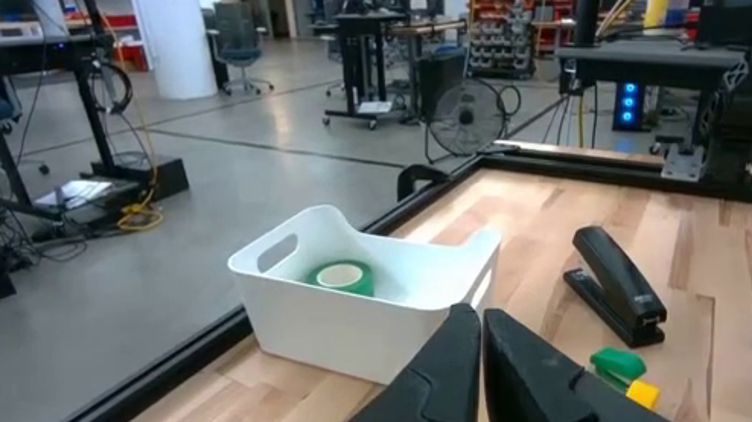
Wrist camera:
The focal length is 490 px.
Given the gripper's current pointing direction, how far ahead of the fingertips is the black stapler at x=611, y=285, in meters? approximately 0.293 meters
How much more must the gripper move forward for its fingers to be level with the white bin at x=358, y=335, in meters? approximately 0.211 meters
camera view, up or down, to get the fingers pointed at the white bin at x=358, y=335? down
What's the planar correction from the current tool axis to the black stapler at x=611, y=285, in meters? 0.142 meters right and 0.127 meters down
